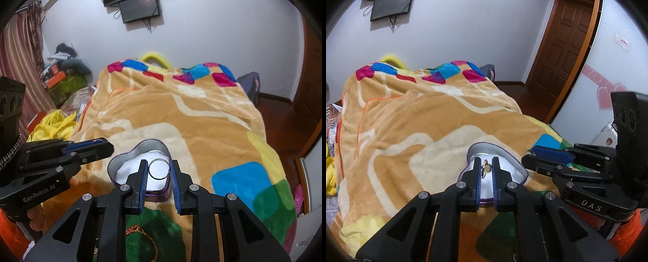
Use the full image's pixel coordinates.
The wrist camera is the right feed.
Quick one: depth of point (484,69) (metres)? 1.337 metres
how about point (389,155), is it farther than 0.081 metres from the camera yep
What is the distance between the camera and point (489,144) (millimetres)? 206 millimetres
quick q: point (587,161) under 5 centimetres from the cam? nope
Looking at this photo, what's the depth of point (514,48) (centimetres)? 149.7 centimetres
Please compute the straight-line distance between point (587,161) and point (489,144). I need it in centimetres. 15.4 centimetres
